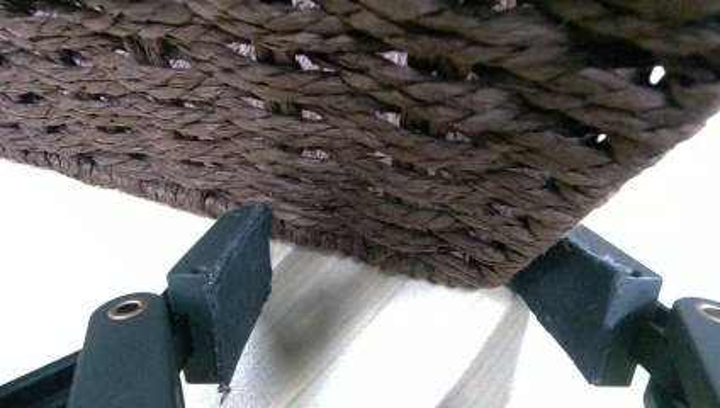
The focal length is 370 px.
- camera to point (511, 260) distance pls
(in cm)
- about 7.5 cm
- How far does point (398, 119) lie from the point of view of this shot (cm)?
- about 7.6 cm
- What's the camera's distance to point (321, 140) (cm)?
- about 8.3 cm
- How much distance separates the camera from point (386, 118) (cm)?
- about 7.6 cm
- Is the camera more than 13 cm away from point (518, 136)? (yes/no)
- no
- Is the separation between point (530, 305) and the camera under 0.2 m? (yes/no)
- yes
